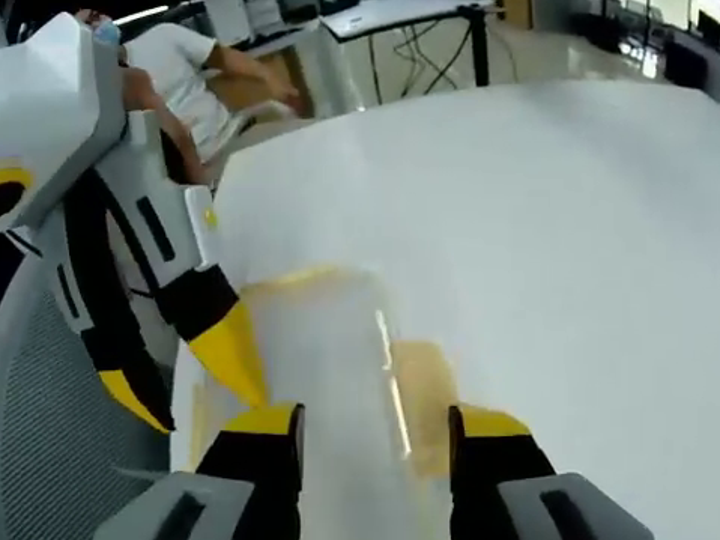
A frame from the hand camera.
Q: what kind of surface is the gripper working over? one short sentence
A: It's working over a smooth white tabletop.
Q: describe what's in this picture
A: Yellow-tipped gripper fingers reach over a clear, rectangular item with tan patches, with another gripper at the left and a seated person in a white shirt behind it.
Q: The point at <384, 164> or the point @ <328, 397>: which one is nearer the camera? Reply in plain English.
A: Out of the point at <384, 164> and the point @ <328, 397>, closest to the camera is the point @ <328, 397>.
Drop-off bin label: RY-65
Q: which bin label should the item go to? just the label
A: RY-65
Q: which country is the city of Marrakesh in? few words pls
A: Morocco
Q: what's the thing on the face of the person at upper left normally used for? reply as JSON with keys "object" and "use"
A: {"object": "face mask", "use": "covering the nose and mouth to limit the spread of germs"}
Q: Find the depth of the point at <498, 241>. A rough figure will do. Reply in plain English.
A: The point at <498, 241> is at a depth of 10 in.
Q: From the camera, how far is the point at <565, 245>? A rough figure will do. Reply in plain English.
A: The depth of the point at <565, 245> is 9 in.
